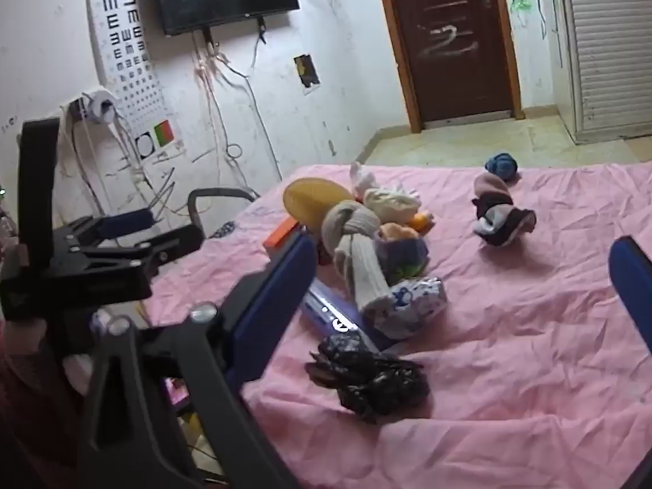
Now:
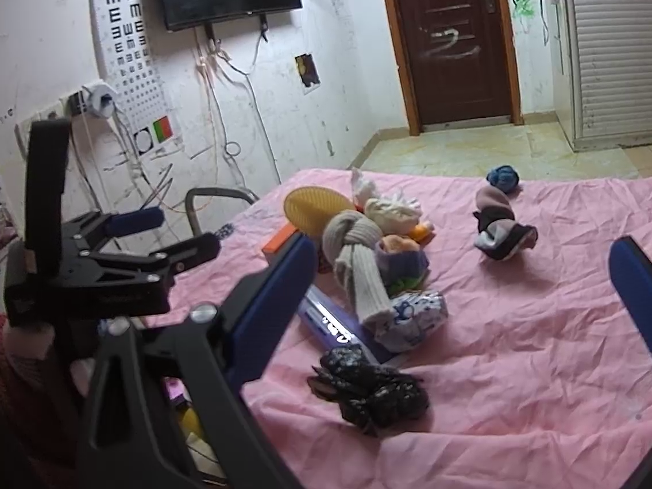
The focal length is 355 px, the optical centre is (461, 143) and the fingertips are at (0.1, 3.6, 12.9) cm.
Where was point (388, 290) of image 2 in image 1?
[387, 278]
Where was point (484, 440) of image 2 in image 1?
[485, 425]
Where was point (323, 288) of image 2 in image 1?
[323, 280]
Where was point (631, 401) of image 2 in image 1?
[635, 384]
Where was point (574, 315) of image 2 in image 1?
[575, 298]
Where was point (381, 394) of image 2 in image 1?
[380, 379]
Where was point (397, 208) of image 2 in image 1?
[396, 197]
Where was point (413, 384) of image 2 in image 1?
[413, 370]
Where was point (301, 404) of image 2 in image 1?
[301, 393]
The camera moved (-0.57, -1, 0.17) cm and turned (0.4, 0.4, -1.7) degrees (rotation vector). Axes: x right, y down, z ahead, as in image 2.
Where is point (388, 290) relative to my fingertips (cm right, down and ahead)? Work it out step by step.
Same point in image 1: (387, 278)
Lens distortion: too large to triangulate
Depth by eye ≈ 27.7 cm
Right of the camera ≈ -6.2 cm
Down from the camera ≈ 12.5 cm
From the fingertips = (right, down, depth) - fingertips = (-6.2, 12.5, 27.7) - (0.1, 3.6, 12.9) = (-6.3, 8.9, 14.8) cm
Between the fingers? no
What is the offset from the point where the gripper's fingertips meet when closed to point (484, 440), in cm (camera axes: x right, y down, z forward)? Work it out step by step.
Same point in image 1: (485, 425)
Lens distortion: too large to triangulate
Depth by eye ≈ 14.5 cm
Right of the camera ≈ 1.3 cm
Down from the camera ≈ 16.6 cm
From the fingertips = (right, down, depth) - fingertips = (1.3, 16.6, 14.5) - (0.1, 3.6, 12.9) = (1.2, 13.0, 1.6) cm
Between the fingers? no
